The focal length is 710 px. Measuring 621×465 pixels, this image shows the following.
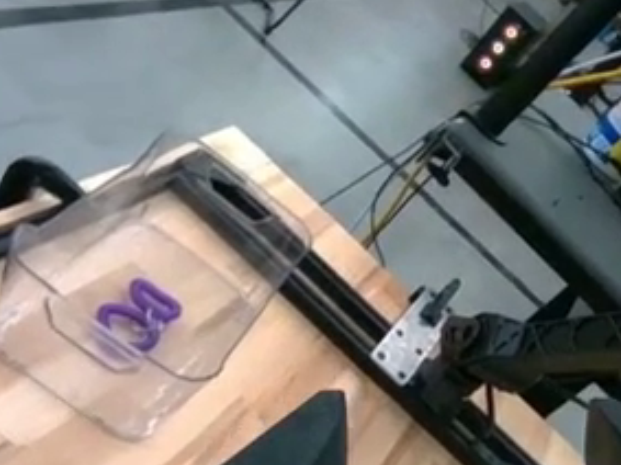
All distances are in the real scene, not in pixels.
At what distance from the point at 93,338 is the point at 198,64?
7.793ft

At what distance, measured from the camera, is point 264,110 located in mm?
2813

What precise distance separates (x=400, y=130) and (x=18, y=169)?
2.78 m

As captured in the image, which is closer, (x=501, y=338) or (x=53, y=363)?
(x=53, y=363)

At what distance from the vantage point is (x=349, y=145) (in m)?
2.98

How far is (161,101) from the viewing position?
8.177 feet

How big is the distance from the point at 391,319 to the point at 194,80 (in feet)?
6.61

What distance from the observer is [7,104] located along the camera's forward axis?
2.10 metres

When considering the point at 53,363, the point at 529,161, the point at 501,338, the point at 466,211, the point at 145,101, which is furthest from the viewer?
the point at 466,211

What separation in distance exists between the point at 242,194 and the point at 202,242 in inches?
3.33

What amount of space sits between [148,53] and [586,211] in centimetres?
195.7

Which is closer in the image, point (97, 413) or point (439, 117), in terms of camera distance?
point (97, 413)

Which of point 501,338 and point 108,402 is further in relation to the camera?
point 501,338

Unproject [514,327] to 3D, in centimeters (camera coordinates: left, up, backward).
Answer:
(-19.6, -9.1, -65.8)

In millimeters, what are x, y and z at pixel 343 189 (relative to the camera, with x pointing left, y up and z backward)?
(-133, 158, -2725)

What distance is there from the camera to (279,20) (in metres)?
3.39

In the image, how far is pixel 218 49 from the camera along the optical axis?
293.0 centimetres

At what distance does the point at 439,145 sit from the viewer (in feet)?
3.57

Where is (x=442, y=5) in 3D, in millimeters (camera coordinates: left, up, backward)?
(-925, 1564, -4998)

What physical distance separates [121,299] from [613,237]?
734 mm

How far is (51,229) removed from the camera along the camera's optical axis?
0.63m

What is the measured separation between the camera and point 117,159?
2.17 m

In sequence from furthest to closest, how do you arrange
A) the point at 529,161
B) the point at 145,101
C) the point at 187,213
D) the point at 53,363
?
the point at 145,101 → the point at 529,161 → the point at 187,213 → the point at 53,363
